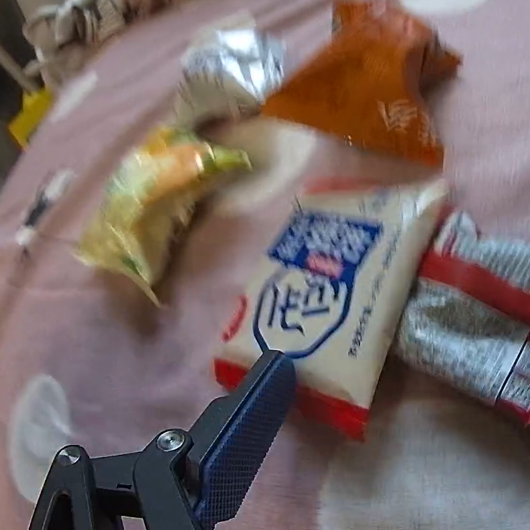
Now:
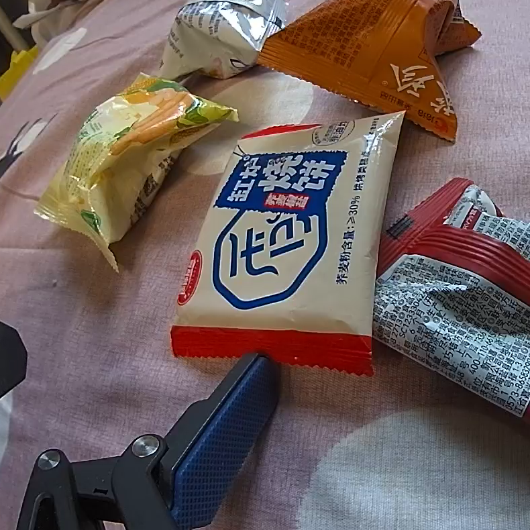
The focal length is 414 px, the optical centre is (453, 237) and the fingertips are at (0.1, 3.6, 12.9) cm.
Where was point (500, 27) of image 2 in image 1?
[482, 46]
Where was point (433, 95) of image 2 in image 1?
[419, 130]
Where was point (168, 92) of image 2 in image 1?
[185, 144]
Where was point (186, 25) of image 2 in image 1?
[193, 79]
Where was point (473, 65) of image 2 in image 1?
[458, 90]
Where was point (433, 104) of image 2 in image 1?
[419, 138]
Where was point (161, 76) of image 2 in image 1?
[176, 125]
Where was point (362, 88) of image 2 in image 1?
[355, 128]
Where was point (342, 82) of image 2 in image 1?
[337, 123]
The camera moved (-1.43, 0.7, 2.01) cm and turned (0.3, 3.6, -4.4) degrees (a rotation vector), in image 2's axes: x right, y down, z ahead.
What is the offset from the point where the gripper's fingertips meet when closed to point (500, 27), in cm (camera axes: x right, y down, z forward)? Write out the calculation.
In image 1: (482, 46)
Lens distortion: significant, but it mostly cancels in the depth
Without the rotation = (482, 46) rotated by (-0.3, -3.6, 4.4) degrees = (470, 51)
Disparity in x = 470 - 500 = -30 px
Pixels from centre = 470 - 453 = 17 px
Depth = (focal length × move right - pixels from centre × move ahead) / disparity = (414 × (-1.43) - 17 × 2.01) / (-30) = (-592.02 - 34.17) / (-30) = -626.19 / (-30) = 20.9 cm
Right of the camera ≈ 2.6 cm
Down from the camera ≈ -11.8 cm
Offset = (right, down, depth) - fingertips = (2.6, -11.8, 20.9) - (0.1, 3.6, 12.9) = (2.5, -15.4, 8.0) cm
Would the fingertips close on that exact spot? no
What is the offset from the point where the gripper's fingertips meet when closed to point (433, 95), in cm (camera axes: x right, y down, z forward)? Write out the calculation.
In image 1: (419, 130)
Lens distortion: small
Without the rotation = (419, 130) rotated by (-0.3, -3.6, 4.4) degrees = (401, 128)
Disparity in y = 128 - 95 = 33 px
Pixels from centre = 128 - 237 = -109 px
Depth = (focal length × move down - pixels from centre × move ahead) / disparity = (414 × 0.7 - (-109) × 2.01) / 33 = (289.8 - (-219.09)) / 33 = 508.89 / 33 = 15.4 cm
Right of the camera ≈ -0.8 cm
Down from the camera ≈ -5.5 cm
Offset = (right, down, depth) - fingertips = (-0.8, -5.5, 15.4) - (0.1, 3.6, 12.9) = (-0.9, -9.1, 2.5) cm
Would the fingertips close on that exact spot? no
